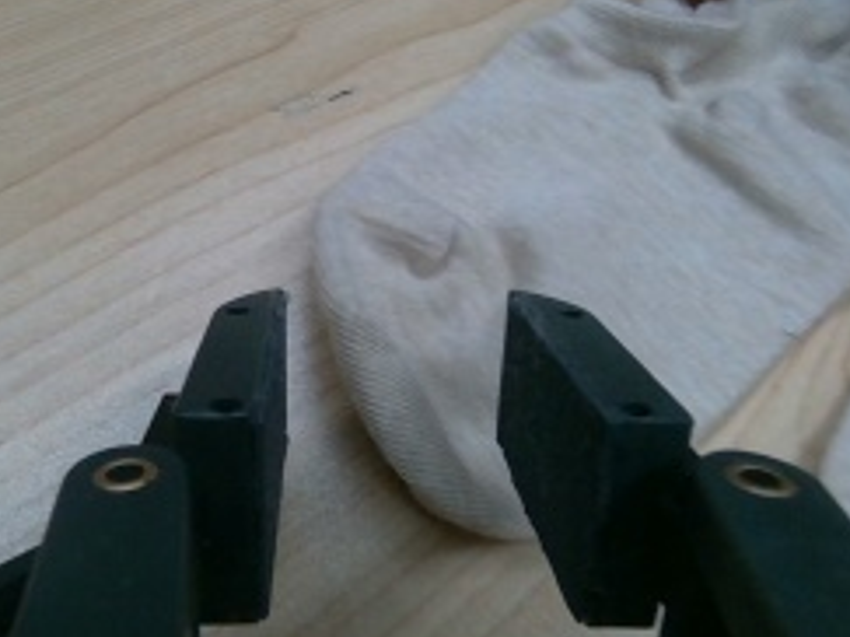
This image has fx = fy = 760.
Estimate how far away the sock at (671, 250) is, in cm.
16.2
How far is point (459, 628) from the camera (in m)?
0.108
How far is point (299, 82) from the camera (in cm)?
16.3
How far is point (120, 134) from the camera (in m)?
0.151
